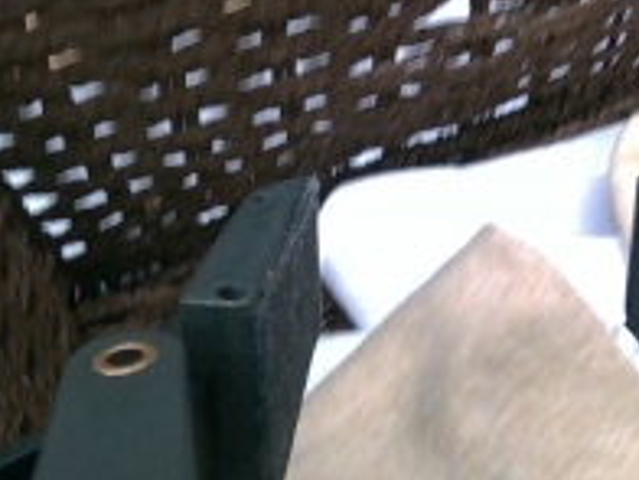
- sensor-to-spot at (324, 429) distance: 14.8 cm
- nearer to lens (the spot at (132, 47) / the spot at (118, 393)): The spot at (118, 393)
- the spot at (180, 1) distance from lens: 16.2 cm
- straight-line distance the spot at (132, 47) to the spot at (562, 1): 11.8 cm
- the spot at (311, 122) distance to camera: 19.9 cm
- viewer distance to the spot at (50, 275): 19.8 cm
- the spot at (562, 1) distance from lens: 19.2 cm
